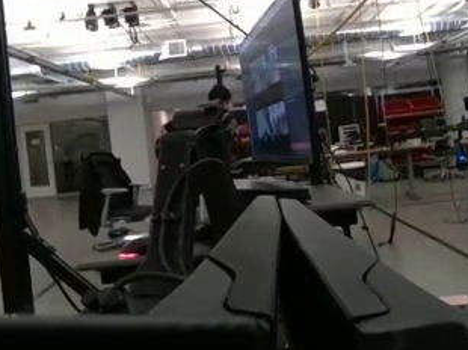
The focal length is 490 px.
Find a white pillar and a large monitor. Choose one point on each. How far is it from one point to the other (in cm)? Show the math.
White pillar: at (452, 65), depth: about 537.7 cm
Large monitor: at (278, 88), depth: about 132.6 cm
Difference in the image plane: about 237.7 cm
Depth difference = 537.7 - 132.6 = 405.1 cm
Total distance = sqrt(difference in the image plane^2 + depth difference^2) = sqrt(237.7^2 + 405.1^2) = 469.7 cm
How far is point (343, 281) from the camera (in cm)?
6.9
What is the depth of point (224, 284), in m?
0.067
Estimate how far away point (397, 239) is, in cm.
452.5
